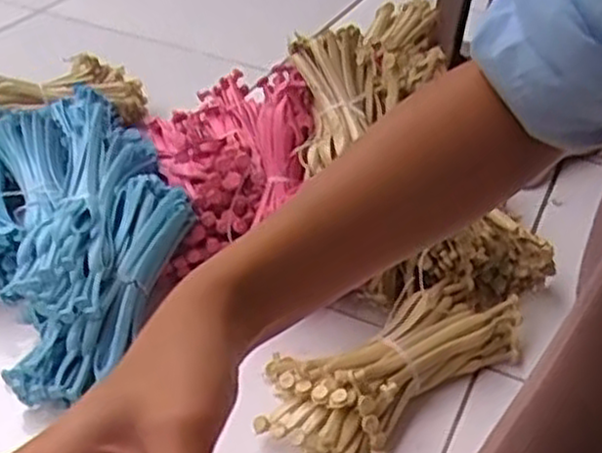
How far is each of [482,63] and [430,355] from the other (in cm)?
31.5

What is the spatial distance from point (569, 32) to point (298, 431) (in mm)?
341

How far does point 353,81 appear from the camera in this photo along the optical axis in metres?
0.674

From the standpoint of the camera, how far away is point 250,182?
0.685 meters

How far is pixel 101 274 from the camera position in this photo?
0.604 m

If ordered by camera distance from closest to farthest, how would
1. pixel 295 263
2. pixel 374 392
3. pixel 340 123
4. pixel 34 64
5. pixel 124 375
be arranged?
pixel 124 375 → pixel 295 263 → pixel 374 392 → pixel 340 123 → pixel 34 64

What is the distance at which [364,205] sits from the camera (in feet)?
1.081

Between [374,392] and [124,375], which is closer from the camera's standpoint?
[124,375]

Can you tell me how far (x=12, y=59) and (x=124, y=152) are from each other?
53.1cm

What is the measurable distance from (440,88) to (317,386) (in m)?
0.279

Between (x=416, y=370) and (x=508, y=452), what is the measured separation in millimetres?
301

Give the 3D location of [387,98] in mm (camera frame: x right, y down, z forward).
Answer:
(73, -108, 663)

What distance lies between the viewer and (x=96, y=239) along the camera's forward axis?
0.618 metres

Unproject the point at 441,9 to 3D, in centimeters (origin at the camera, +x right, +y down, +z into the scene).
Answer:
(16.3, -25.2, 92.1)

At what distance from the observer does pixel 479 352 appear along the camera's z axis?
63.6 cm

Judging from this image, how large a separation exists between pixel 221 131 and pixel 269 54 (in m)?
1.066

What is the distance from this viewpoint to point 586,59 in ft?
1.025

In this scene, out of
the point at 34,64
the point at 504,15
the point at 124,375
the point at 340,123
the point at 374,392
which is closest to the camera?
the point at 124,375

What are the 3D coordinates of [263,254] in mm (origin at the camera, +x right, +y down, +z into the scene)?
(-15, 11, 303)

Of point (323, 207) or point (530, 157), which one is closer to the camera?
point (323, 207)

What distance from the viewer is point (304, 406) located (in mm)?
567

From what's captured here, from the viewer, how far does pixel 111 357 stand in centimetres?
59.2

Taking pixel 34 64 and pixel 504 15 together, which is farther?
pixel 34 64
